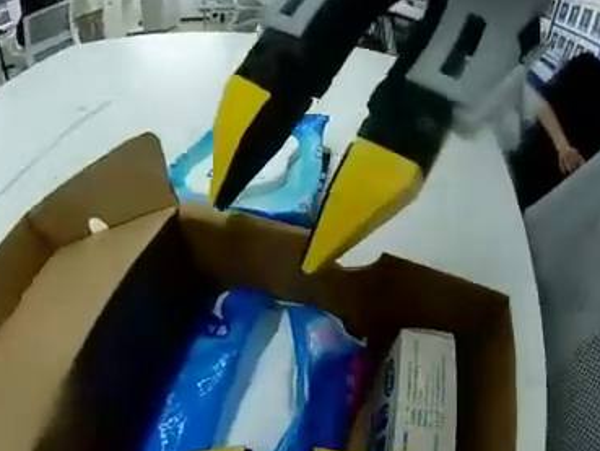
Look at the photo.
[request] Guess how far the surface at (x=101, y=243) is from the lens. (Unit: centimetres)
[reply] I'd estimate 16.1 cm.
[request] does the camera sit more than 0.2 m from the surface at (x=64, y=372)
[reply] no
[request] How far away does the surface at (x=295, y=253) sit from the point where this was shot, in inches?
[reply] 5.6 in, roughly.
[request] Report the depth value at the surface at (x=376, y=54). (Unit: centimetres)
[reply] It's roughly 69.4 cm from the lens.
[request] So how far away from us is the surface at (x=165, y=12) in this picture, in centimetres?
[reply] The depth is 346.9 cm.
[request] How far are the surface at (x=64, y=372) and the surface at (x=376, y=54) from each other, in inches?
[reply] I'd say 31.1 in.
